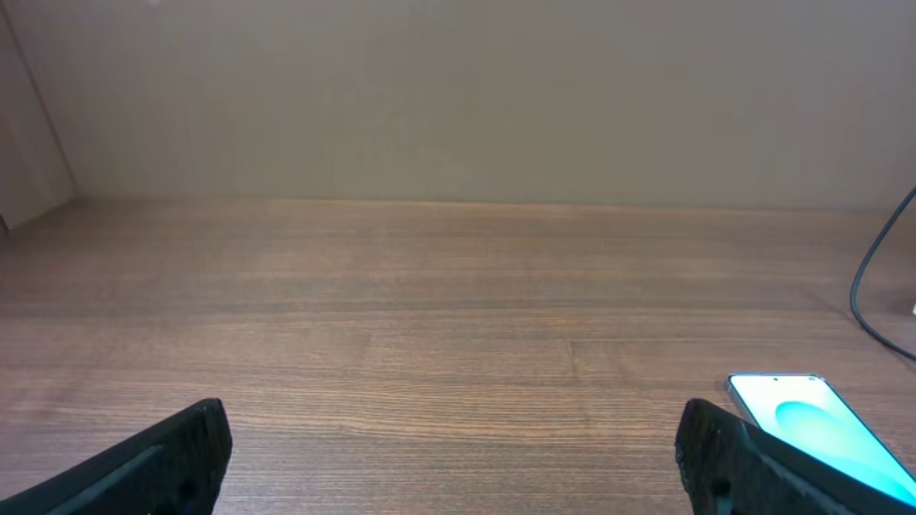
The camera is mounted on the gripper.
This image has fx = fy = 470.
### Right or left: which way to slide the gripper toward the phone?
Right

### Would the gripper still be short of the phone after advancing 400 mm in the direction it points? Reply YES or NO.
NO

